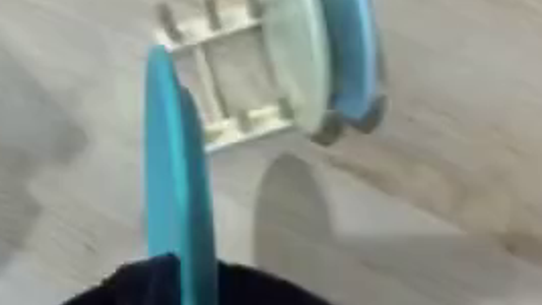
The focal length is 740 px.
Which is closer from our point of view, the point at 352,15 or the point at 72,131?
the point at 352,15

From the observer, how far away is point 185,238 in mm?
168

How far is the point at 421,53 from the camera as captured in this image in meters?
0.481

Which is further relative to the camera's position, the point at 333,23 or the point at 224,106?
the point at 224,106

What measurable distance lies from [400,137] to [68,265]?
0.740ft

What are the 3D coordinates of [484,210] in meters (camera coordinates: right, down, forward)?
(0.128, 0.036, 0.465)

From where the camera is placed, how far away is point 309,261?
0.463 metres

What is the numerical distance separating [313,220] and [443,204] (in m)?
0.079

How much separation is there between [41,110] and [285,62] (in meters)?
0.164

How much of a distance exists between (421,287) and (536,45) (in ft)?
0.535

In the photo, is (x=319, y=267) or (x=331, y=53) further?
(x=319, y=267)

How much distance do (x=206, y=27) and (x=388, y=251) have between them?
18.0 cm

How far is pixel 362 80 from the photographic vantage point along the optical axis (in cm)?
38.1

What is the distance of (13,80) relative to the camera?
1.592 feet

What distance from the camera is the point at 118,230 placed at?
1.536 ft

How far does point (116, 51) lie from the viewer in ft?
1.594

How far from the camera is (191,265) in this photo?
6.49 inches

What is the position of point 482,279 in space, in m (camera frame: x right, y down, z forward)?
(0.126, 0.077, 0.459)

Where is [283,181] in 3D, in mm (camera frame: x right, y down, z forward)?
(7, 19, 471)

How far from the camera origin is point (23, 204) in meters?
0.472

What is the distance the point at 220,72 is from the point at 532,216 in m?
0.210
